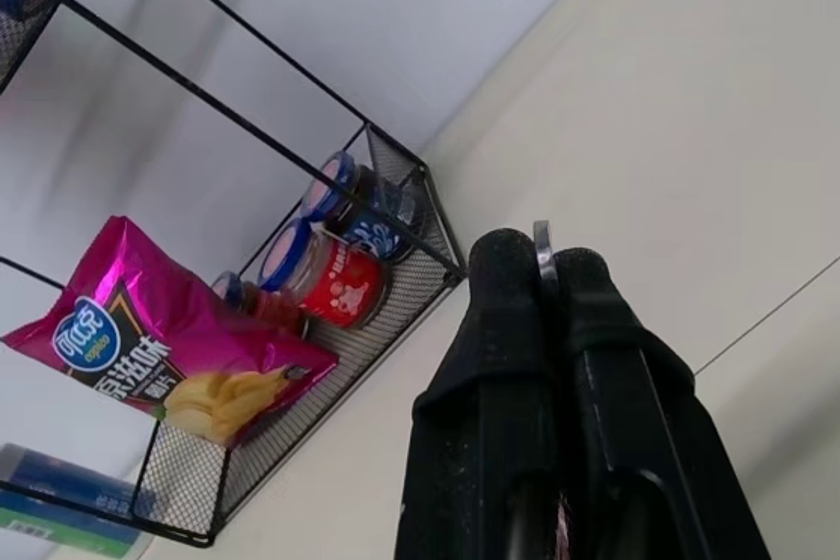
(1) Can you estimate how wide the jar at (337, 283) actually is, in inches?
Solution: 2.3 inches
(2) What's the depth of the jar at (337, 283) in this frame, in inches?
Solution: 17.2 inches
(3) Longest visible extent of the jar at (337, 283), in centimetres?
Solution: 9.6 centimetres
